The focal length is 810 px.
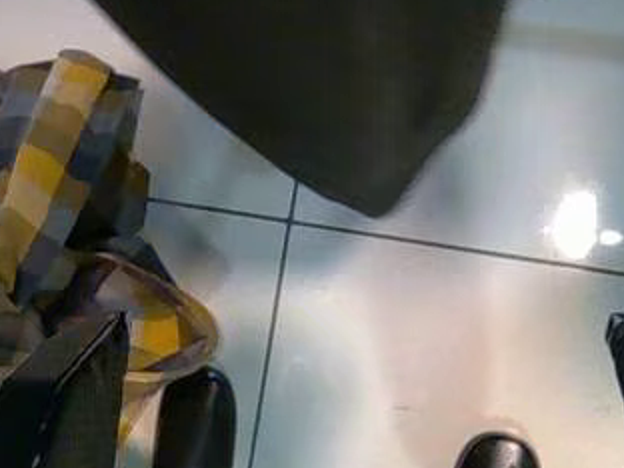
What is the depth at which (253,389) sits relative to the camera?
2.261 ft

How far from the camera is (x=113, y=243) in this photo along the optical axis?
2.105ft

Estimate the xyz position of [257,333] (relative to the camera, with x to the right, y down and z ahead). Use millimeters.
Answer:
(-48, 83, 692)

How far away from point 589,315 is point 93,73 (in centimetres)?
44.1

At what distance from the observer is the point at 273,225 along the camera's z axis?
2.281ft

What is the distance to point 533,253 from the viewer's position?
0.652 m

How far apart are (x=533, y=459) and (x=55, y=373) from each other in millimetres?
597

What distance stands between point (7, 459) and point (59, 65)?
60.8 centimetres

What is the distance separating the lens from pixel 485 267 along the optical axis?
0.658m

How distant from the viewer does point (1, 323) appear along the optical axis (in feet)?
1.727

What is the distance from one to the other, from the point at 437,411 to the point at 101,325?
1.908ft

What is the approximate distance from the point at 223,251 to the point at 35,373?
612 mm

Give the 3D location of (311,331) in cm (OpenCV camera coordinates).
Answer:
(-0.2, 8.1, 68.3)

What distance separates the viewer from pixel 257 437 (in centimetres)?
68.7

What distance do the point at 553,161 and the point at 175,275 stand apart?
33.2cm

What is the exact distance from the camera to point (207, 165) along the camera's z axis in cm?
70.8

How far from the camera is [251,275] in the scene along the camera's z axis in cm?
69.6

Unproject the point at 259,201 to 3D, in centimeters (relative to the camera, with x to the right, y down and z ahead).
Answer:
(-4.7, -2.9, 69.9)
